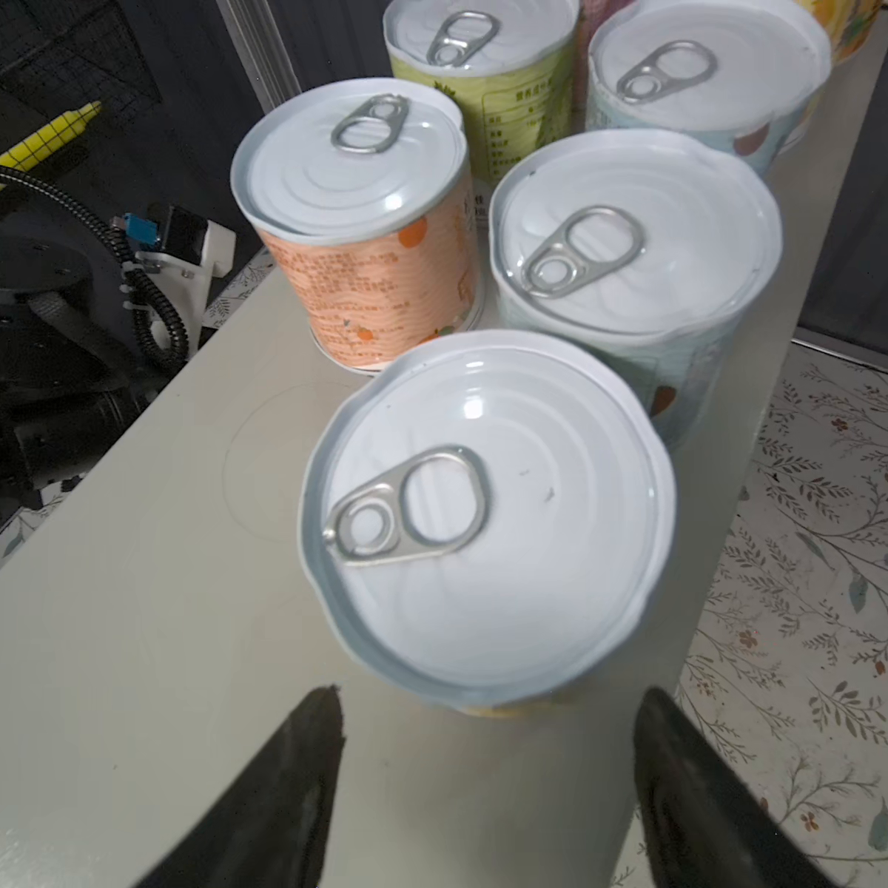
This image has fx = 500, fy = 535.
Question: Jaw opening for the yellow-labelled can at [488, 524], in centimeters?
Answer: Roughly 7.3 cm.

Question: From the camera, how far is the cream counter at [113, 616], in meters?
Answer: Roughly 0.160 m.

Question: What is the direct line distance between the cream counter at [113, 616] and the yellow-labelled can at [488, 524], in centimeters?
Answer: Roughly 14.0 cm.

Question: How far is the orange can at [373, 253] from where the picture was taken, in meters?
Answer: Roughly 0.145 m.

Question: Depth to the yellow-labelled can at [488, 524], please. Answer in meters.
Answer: Roughly 0.098 m.

